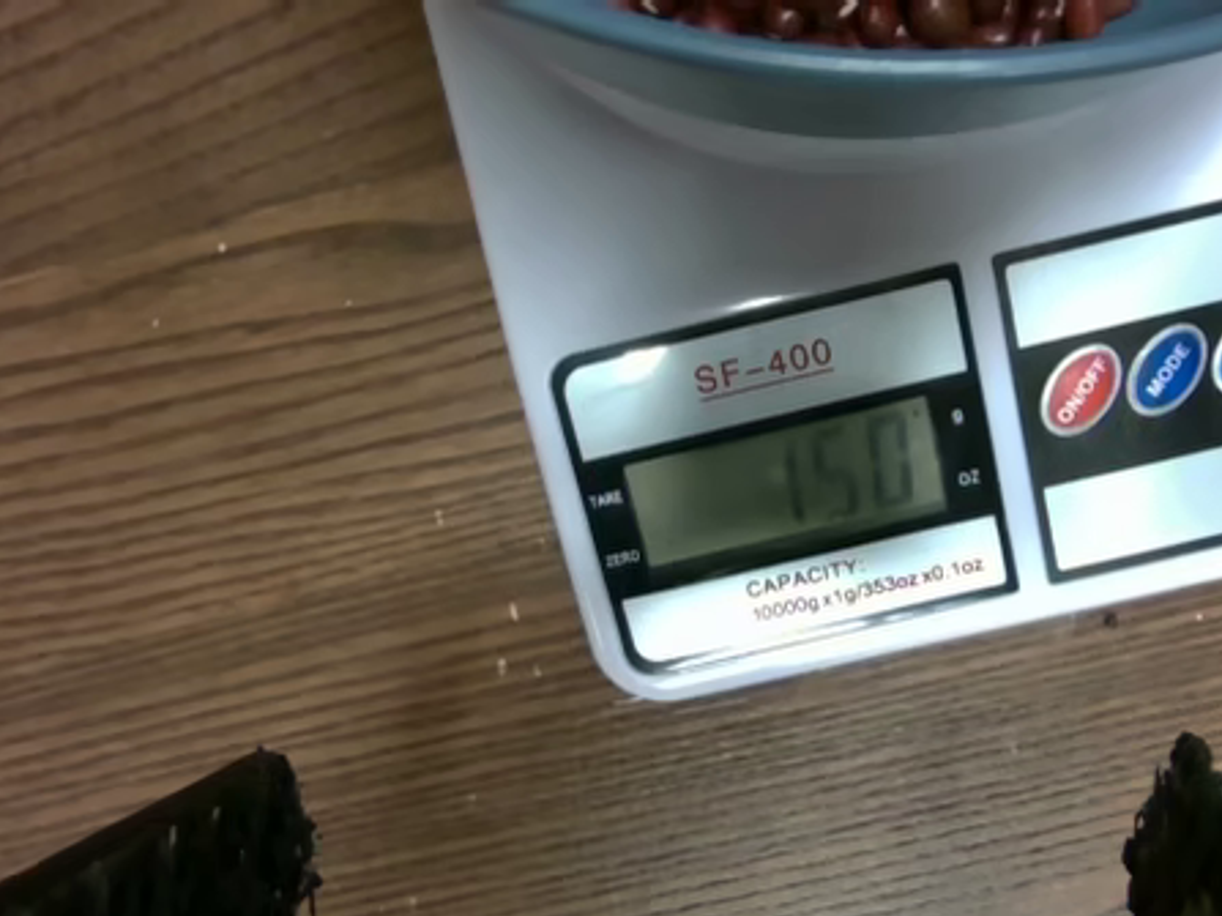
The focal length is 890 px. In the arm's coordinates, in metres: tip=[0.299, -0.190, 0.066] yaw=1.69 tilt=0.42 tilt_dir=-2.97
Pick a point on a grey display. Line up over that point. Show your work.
Grey display: pixel (837, 477)
Going straight down, the gripper lands at: (744, 675)
Error right in the picture ≈ 0.015 m
Error up in the picture ≈ 0.034 m
Picture right, in the arm's axes = (cos(yaw), sin(yaw)) = (cos(1.69), sin(1.69)) = (-0.119, 0.993)
Picture up, in the arm's axes = (-sin(yaw), cos(yaw)) = (-0.993, -0.119)
Move = error right · picture right + error up · picture up = 0.015 · (-0.119, 0.993) + 0.034 · (-0.993, -0.119) = (-0.036, 0.011) m
Target = tip + move = (0.299, -0.190) + (-0.036, 0.011) = (0.263, -0.179) m
Length of the move = √((-0.036)² + 0.011²) = 0.038 m
Lined up already (within 0.02 m)? 0.038 ≥ 0.02, so no
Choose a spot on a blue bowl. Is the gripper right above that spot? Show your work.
Blue bowl: pixel (876, 83)
Going straight down, the gripper lands at: (744, 675)
Error right in the picture ≈ 0.011 m
Error up in the picture ≈ 0.065 m
Picture right, in the arm's axes = (cos(yaw), sin(yaw)) = (cos(1.69), sin(1.69)) = (-0.119, 0.993)
Picture up, in the arm's axes = (-sin(yaw), cos(yaw)) = (-0.993, -0.119)
Move = error right · picture right + error up · picture up = 0.011 · (-0.119, 0.993) + 0.065 · (-0.993, -0.119) = (-0.066, 0.003) m
Target = tip + move = (0.299, -0.190) + (-0.066, 0.003) = (0.233, -0.187) m
Length of the move = √((-0.066)² + 0.003²) = 0.066 m
Lined up (within 0.02 m)? 0.066 ≥ 0.02, so no
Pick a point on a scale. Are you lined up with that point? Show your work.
Scale: pixel (971, 384)
Going straight down, the gripper lands at: (744, 675)
Error right in the picture ≈ 0.037 m
Error up in the picture ≈ 0.050 m
Picture right, in the arm's axes = (cos(yaw), sin(yaw)) = (cos(1.69), sin(1.69)) = (-0.119, 0.993)
Picture up, in the arm's axes = (-sin(yaw), cos(yaw)) = (-0.993, -0.119)
Move = error right · picture right + error up · picture up = 0.037 · (-0.119, 0.993) + 0.050 · (-0.993, -0.119) = (-0.054, 0.031) m
Target = tip + move = (0.299, -0.190) + (-0.054, 0.031) = (0.245, -0.159) m
Length of the move = √((-0.054)² + 0.031²) = 0.062 m
Lined up (within 0.02 m)? 0.062 ≥ 0.02, so no
